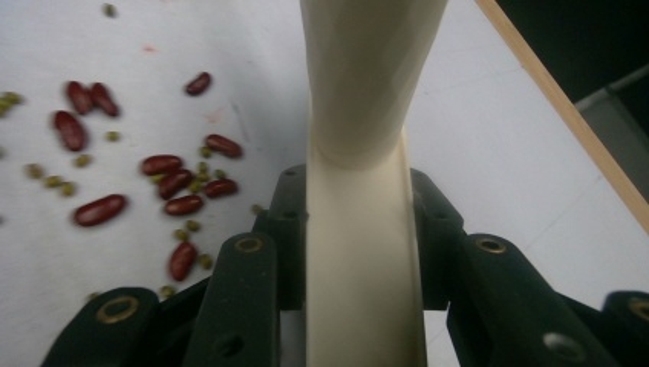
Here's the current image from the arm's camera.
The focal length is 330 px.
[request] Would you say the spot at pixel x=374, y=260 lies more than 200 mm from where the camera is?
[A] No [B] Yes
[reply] [A] No
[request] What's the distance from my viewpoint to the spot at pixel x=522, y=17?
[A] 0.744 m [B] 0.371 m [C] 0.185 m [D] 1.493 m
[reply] [D] 1.493 m
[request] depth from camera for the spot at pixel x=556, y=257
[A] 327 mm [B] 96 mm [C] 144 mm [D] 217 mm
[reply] [D] 217 mm
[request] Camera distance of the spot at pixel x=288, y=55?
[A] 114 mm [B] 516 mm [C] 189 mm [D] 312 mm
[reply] [C] 189 mm
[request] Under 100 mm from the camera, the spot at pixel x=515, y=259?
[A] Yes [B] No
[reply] [A] Yes
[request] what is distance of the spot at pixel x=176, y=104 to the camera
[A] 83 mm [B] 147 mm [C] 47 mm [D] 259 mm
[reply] [B] 147 mm
